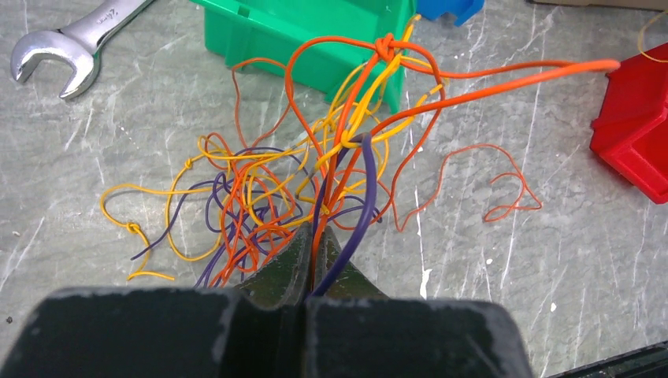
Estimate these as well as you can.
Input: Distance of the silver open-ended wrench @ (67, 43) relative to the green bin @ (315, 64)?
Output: 17.8 cm
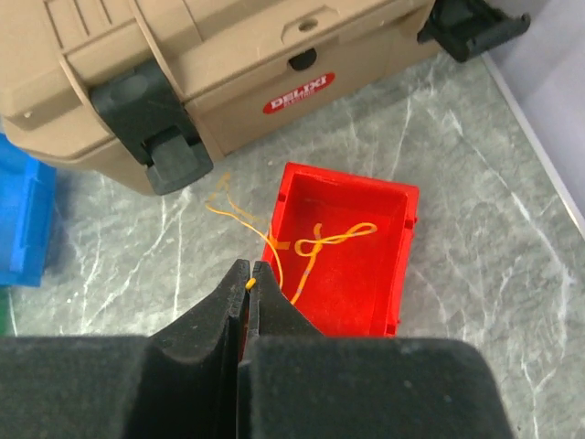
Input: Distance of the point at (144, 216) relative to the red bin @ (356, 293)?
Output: 24.9 cm
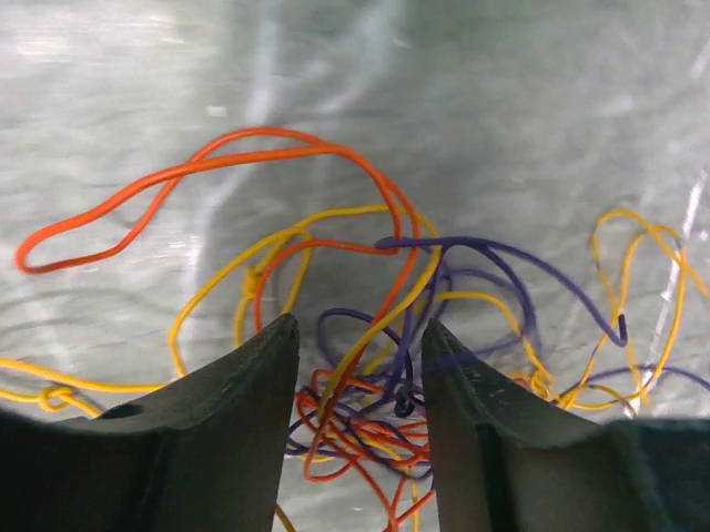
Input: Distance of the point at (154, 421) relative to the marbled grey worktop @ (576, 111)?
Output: 13.7 cm
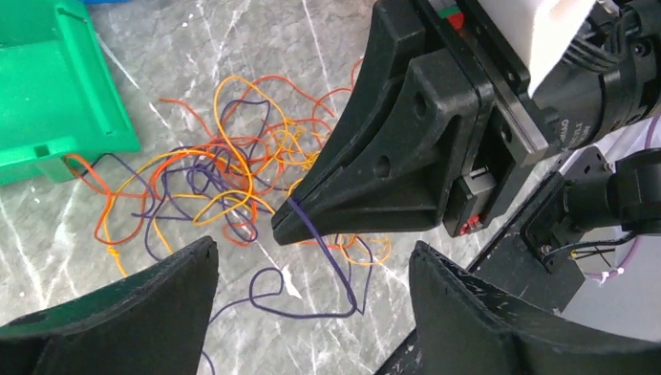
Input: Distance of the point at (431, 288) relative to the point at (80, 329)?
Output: 8.6 cm
